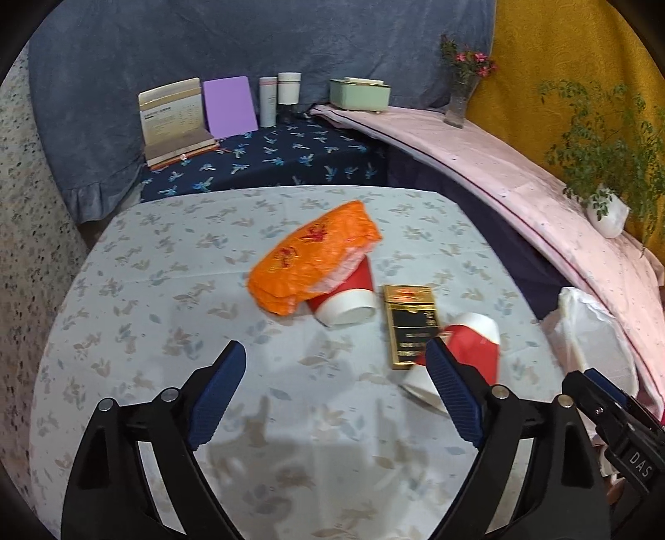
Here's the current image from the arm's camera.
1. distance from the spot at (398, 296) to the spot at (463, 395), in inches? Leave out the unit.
7.5
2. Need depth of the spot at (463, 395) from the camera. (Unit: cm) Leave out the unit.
7.2
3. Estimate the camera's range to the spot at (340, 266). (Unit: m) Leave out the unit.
0.228
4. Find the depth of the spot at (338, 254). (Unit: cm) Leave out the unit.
22.8
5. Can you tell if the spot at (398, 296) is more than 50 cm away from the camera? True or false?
False
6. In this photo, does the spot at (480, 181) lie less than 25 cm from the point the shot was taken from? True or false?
False
